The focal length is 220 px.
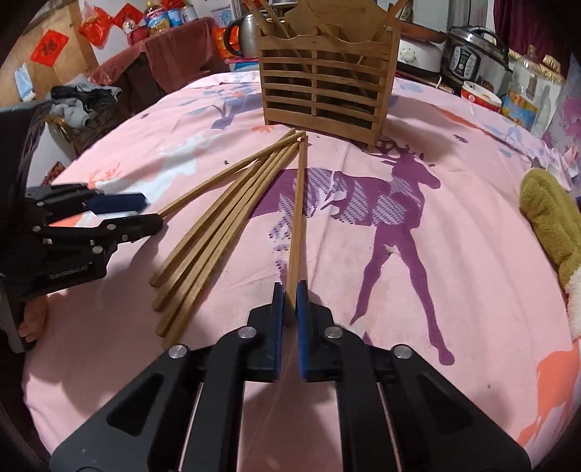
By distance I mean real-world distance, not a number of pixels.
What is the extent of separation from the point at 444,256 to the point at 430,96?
383 mm

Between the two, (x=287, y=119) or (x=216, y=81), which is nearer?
(x=287, y=119)

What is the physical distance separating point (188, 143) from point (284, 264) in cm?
20.6

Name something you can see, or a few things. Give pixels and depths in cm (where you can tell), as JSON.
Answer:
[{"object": "pressure cooker", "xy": [472, 54]}, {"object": "brown plush toy", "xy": [548, 214]}, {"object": "slatted wooden utensil holder", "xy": [322, 90], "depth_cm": 19.7}]

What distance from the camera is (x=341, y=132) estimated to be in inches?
8.76

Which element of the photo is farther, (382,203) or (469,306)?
(382,203)

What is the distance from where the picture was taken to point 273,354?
0.071 m

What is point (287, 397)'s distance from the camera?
0.090 m

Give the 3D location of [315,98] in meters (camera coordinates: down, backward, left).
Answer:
(-0.143, -0.207, -0.026)

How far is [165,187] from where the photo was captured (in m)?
0.192

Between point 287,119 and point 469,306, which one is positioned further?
point 287,119

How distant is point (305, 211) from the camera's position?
16.2cm

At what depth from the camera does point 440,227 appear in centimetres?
14.4

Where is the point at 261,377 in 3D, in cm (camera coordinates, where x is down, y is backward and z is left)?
(5.0, -6.5, 1.0)

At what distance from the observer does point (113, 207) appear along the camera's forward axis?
0.503ft

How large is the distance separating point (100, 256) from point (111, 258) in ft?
0.211

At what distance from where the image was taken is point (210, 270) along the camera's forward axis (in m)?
0.134

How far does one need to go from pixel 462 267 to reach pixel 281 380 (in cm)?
13.8
